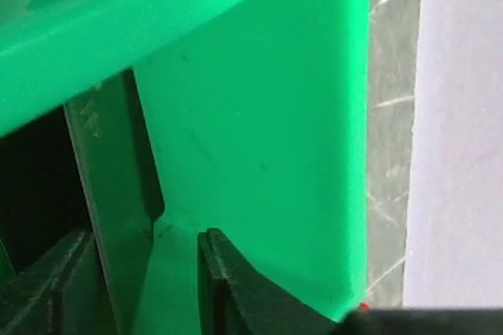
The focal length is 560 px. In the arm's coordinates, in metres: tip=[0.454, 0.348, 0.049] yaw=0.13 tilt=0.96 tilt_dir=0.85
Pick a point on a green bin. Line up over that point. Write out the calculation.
Green bin: pixel (272, 117)
Going straight down, the gripper lands at: (87, 201)
Error right in the image ≈ 0.024 m
Error up in the image ≈ 0.030 m
Image right, in the arm's axes = (cos(yaw), sin(yaw)) = (cos(0.13), sin(0.13)) = (0.992, 0.130)
Image up, in the arm's axes = (-sin(yaw), cos(yaw)) = (-0.130, 0.992)
Move = error right * image right + error up * image up = 0.024 * (0.992, 0.130) + 0.030 * (-0.130, 0.992) = (0.020, 0.033) m
Goal = tip + move = (0.454, 0.348) + (0.020, 0.033) = (0.474, 0.381) m
Length of the move = sqrt(0.020^2 + 0.033^2) = 0.039 m
Lined up before the move (within 0.02 m)? 0.039 >= 0.02, so no
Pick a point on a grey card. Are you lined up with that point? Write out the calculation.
Grey card: pixel (117, 185)
Going straight down, the gripper lands at: (87, 201)
Error right in the image ≈ 0.014 m
Error up in the image ≈ 0.002 m
Image right, in the arm's axes = (cos(yaw), sin(yaw)) = (cos(0.13), sin(0.13)) = (0.992, 0.130)
Image up, in the arm's axes = (-sin(yaw), cos(yaw)) = (-0.130, 0.992)
Move = error right * image right + error up * image up = 0.014 * (0.992, 0.130) + 0.002 * (-0.130, 0.992) = (0.014, 0.004) m
Goal = tip + move = (0.454, 0.348) + (0.014, 0.004) = (0.468, 0.352) m
Length of the move = sqrt(0.014^2 + 0.004^2) = 0.015 m
Lined up (within 0.02 m)? 0.015 < 0.02, so yes
